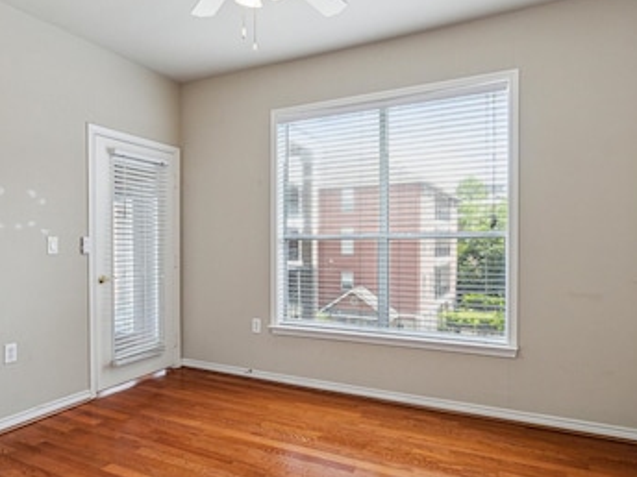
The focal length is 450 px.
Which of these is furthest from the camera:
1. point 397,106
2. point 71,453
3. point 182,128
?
point 182,128

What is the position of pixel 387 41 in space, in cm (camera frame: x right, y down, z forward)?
(49, -147, 347)

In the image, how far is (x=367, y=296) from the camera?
11.9ft

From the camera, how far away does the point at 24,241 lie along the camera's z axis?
2811 mm

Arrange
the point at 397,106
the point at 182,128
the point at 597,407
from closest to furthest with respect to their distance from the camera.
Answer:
the point at 597,407 < the point at 397,106 < the point at 182,128

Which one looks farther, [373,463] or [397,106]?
[397,106]

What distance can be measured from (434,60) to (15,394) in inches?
144

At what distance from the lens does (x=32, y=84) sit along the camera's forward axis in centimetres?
287

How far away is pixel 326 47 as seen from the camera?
3566 millimetres

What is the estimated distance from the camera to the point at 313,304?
3.80 m

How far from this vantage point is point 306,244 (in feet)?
12.6

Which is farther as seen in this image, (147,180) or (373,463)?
(147,180)

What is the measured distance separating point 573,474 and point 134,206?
349 cm

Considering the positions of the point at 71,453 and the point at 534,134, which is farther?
the point at 534,134

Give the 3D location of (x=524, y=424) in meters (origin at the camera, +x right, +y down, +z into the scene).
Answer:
(1.32, 1.22, 3.02)

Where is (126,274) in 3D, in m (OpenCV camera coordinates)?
(-1.63, 0.31, 3.61)

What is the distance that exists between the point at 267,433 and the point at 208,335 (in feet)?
5.11

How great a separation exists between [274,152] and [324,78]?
719 mm

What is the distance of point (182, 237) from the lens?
4200mm

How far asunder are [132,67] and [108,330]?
2191mm

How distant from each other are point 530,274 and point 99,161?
319 centimetres

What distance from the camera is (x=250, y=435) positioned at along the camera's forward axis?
271 centimetres

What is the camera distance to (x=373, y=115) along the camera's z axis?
142 inches
